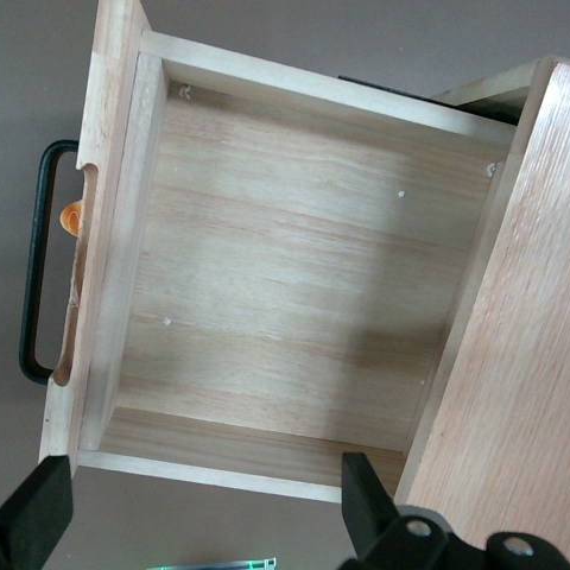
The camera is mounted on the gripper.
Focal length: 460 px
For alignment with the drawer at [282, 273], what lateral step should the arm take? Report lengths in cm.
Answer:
Right: 4.9 cm
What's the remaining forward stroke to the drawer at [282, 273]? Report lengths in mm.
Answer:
About 215 mm
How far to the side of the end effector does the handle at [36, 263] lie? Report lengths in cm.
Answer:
Left: 12.0 cm
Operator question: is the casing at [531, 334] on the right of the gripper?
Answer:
Yes
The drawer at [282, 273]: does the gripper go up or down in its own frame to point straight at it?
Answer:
Up
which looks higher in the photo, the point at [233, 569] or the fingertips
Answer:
The fingertips
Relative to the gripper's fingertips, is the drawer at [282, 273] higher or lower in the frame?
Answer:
Higher
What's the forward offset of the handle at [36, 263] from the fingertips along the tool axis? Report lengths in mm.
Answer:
About 151 mm
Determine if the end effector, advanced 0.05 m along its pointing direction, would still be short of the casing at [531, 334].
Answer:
Yes
